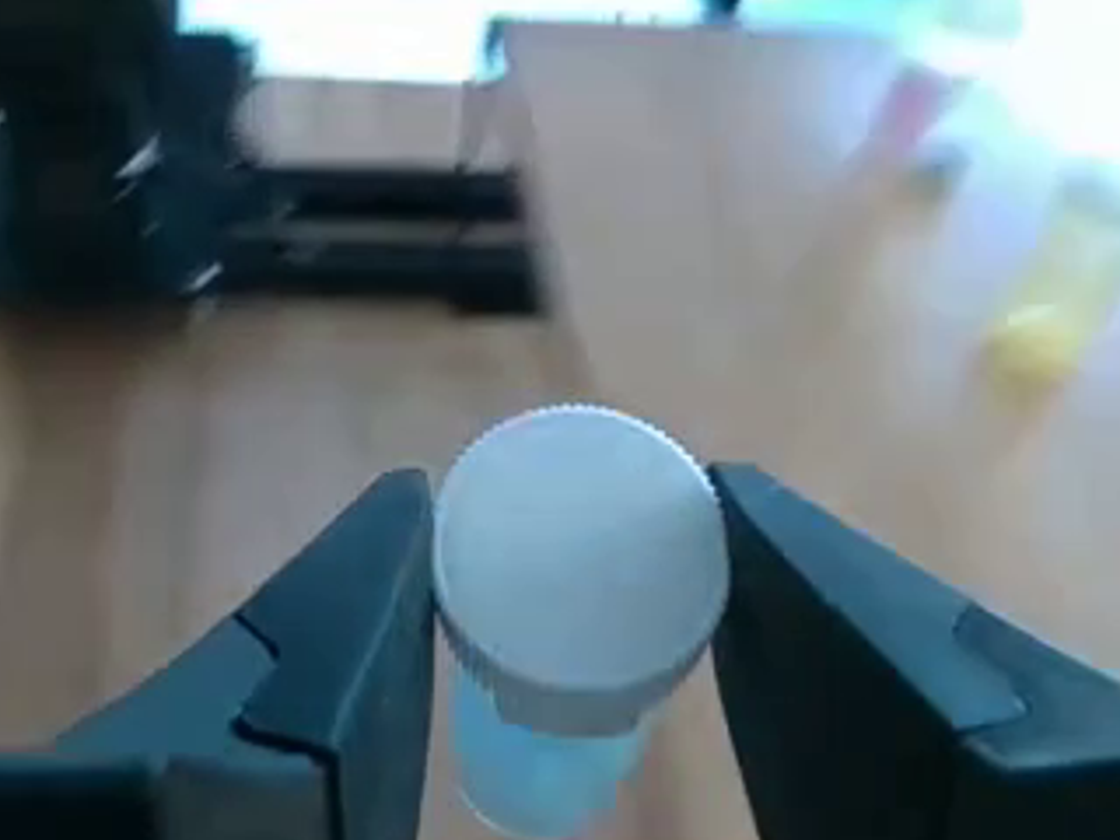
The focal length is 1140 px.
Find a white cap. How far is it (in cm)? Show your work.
Position in the image: (575, 516)
Opposite edges: (581, 407), (581, 733)
Apparent size = 733 - 407 = 326 px
Physical size ≈ 2.8 cm
Distance = focal length * physical size / apparent size = 1140 * 2.8 / 326 = 9.8 cm
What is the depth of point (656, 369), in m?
0.285
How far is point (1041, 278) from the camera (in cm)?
28.7
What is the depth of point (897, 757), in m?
0.066
